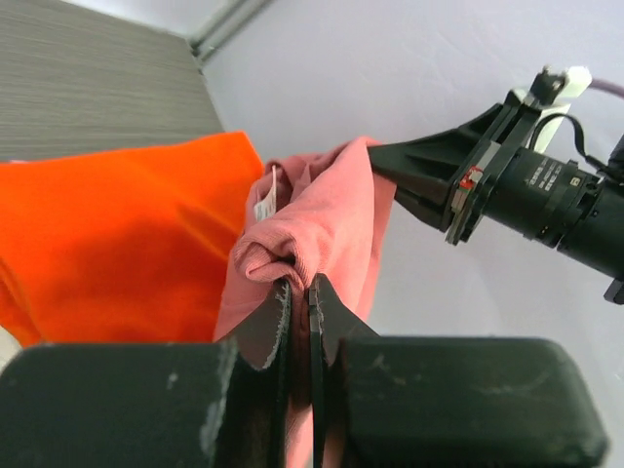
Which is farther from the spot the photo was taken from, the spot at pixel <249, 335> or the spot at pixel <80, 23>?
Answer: Probably the spot at pixel <80, 23>.
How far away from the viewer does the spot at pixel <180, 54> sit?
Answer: Its depth is about 49.8 centimeters.
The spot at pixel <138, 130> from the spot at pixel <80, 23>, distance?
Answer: About 12.1 centimeters, straight-line.
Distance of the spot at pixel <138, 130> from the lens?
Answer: The spot at pixel <138, 130> sits about 39.8 centimeters away.
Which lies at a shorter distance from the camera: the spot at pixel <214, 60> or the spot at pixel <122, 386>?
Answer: The spot at pixel <122, 386> is nearer the lens.
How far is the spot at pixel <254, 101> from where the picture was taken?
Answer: That's 54.7 centimeters.
